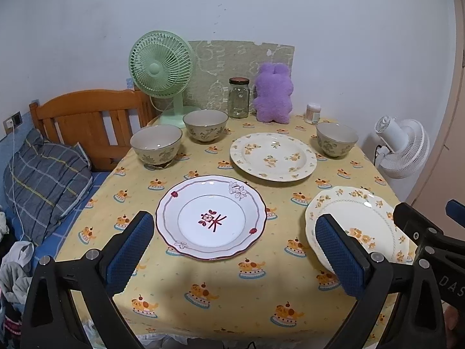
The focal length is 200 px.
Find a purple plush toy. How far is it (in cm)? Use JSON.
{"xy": [273, 92], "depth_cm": 63.6}
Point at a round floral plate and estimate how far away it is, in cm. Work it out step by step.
Pixel: (272, 156)
Edge pixels: (229, 149), (316, 164)
Size in pixels = √((316 − 229)² + (164 − 149)²) = 88 px
Actual size ≈ 20.3 cm
Distance from the camera = focal length × actual size ÷ size in pixels = 200 × 20.3 ÷ 88 = 46.1 cm
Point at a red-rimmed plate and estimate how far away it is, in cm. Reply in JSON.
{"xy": [211, 215], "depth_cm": 32.4}
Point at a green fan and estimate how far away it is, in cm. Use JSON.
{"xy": [160, 73], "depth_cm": 49.2}
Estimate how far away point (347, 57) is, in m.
0.63
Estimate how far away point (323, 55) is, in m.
0.64
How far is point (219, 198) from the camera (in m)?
0.36
